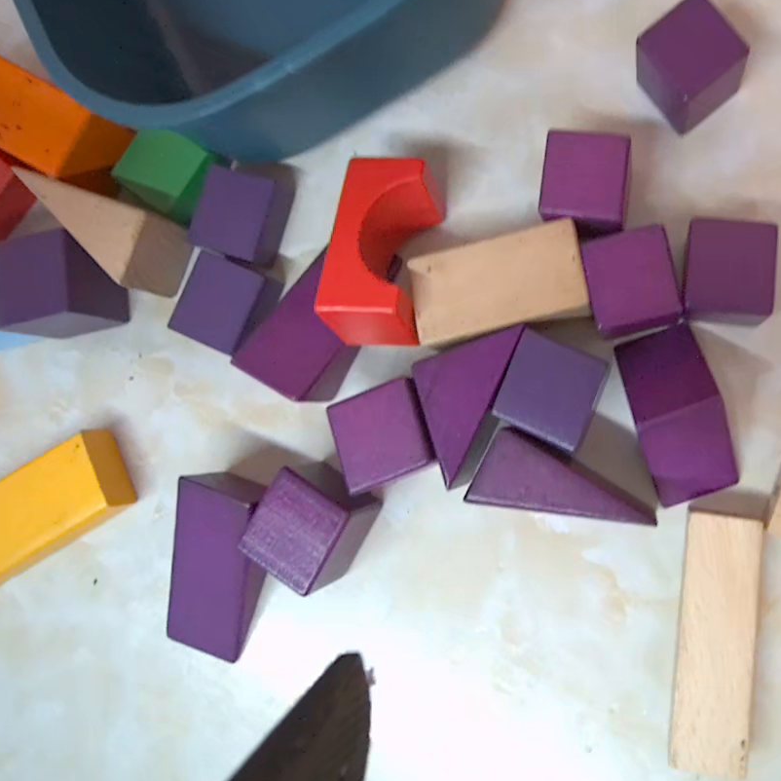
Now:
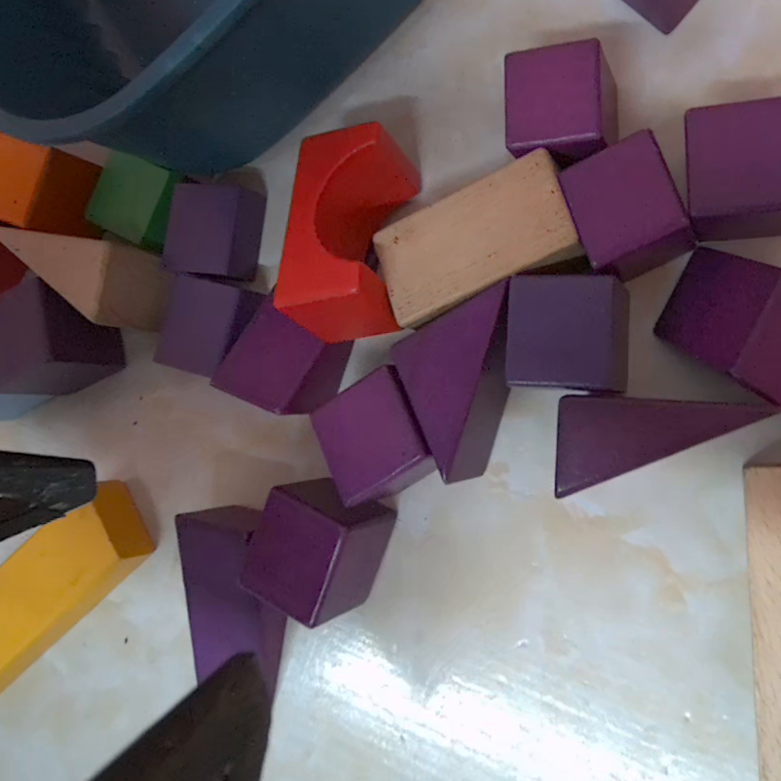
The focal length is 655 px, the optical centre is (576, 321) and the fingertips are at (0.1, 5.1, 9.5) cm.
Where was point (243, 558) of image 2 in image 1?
[244, 525]
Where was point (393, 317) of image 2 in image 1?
[416, 336]
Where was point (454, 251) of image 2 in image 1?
[480, 290]
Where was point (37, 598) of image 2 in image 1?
[15, 531]
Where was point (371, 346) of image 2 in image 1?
[388, 355]
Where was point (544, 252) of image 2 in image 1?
[559, 307]
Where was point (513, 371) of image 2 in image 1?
[506, 400]
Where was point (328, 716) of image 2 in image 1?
[293, 674]
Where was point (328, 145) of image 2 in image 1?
[376, 170]
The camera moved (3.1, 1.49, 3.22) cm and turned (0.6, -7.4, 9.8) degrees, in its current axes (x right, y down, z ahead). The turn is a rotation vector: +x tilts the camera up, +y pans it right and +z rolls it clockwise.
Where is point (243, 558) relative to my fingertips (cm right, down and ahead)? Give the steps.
Same point in image 1: (244, 525)
Lens distortion: small
With the camera's turn undone = (244, 525) rotated by (-0.6, 7.4, -9.8) degrees = (380, 566)
Shift in x = 380 - 243 = 137 px
Pixels from centre = 380 - 576 = -196 px
Depth = (focal length * move right - pixels from centre * move ahead) / shift = (655 * 3.1 - (-196) * 3.22) / 137 = (2030.5 - (-631.12)) / 137 = 2661.62 / 137 = 19.4 cm
Right of the camera ≈ -9.9 cm
Down from the camera ≈ 6.6 cm
From the fingertips = (right, down, depth) - fingertips = (-9.9, 6.6, 19.4) - (0.1, 5.1, 9.5) = (-10.0, 1.5, 9.9) cm
If I closed now, would that point be between the fingertips? no
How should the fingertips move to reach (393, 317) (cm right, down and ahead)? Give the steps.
Same point in image 1: (416, 336)
Lens distortion: small
With the camera's turn undone = (416, 336) rotated by (-0.6, 7.4, -9.8) degrees = (508, 362)
Shift in x = 508 - 393 = 115 px
Pixels from centre = 508 - 576 = -68 px
Depth = (focal length * move right - pixels from centre * move ahead) / shift = (655 * 3.1 - (-68) * 3.22) / 115 = (2030.5 - (-218.96)) / 115 = 2249.46 / 115 = 19.6 cm
Right of the camera = (x - centre x) * depth / focal length = (393 - 576) * 19.6 / 655 = -5.5 cm
Down from the camera = (y - centre y) * depth / focal length = (317 - 321) * 19.6 / 655 = -0.1 cm
From the fingertips = (right, down, depth) - fingertips = (-5.5, -0.1, 19.6) - (0.1, 5.1, 9.5) = (-5.6, -5.2, 10.1) cm
If I closed now, would that point be between the fingertips? no
